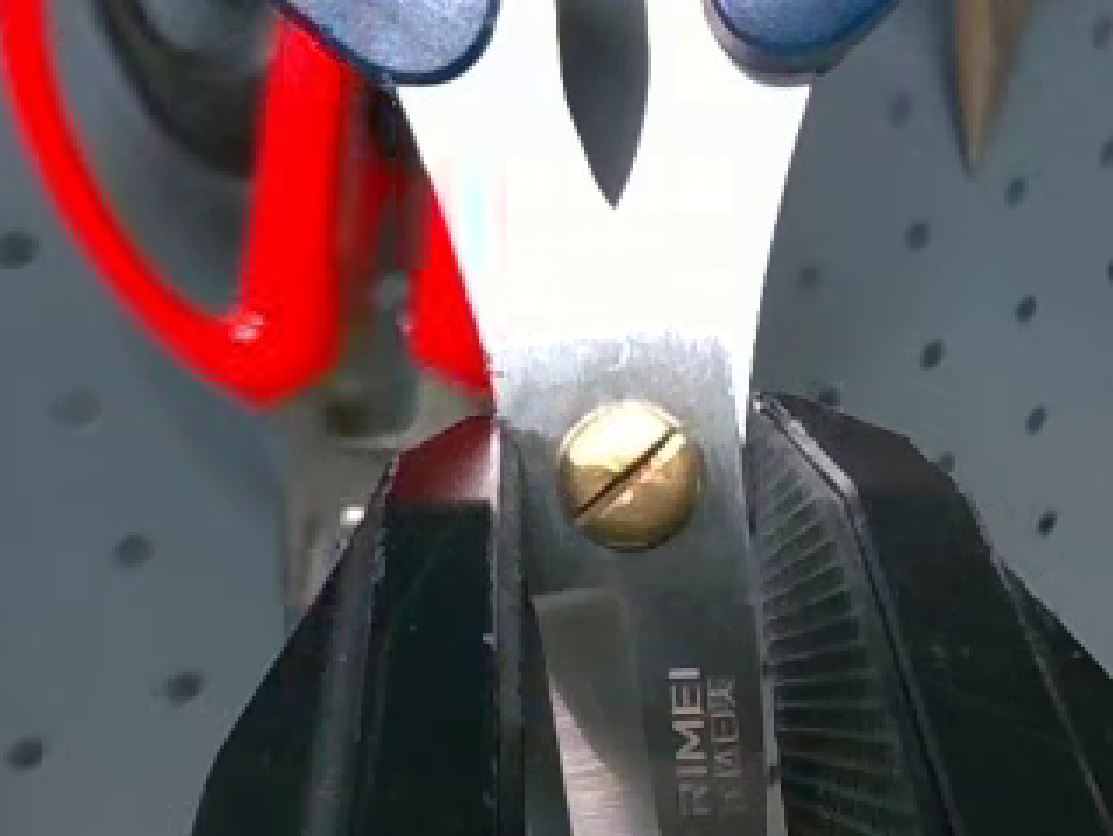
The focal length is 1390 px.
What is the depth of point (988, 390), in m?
0.271
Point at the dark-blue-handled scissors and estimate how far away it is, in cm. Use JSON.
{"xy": [614, 306], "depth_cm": 9.4}
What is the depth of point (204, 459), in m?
0.212
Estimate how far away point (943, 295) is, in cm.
25.9
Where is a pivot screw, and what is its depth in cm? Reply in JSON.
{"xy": [628, 473], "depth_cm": 9.6}
